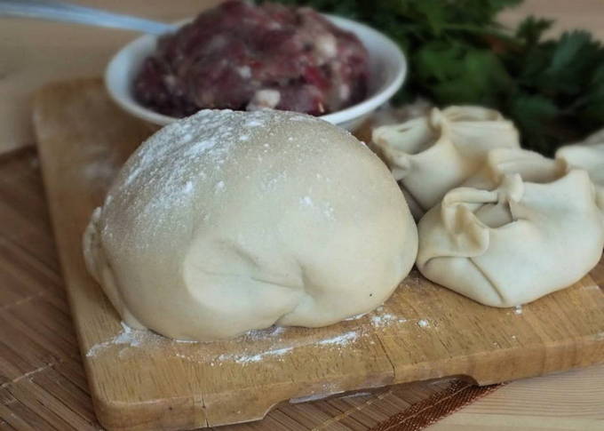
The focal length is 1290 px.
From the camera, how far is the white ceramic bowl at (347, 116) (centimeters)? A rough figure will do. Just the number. 60
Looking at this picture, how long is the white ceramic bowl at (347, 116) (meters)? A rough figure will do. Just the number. 0.15
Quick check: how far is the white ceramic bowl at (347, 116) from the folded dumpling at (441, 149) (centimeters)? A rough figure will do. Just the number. 5
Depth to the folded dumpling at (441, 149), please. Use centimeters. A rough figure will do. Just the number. 56
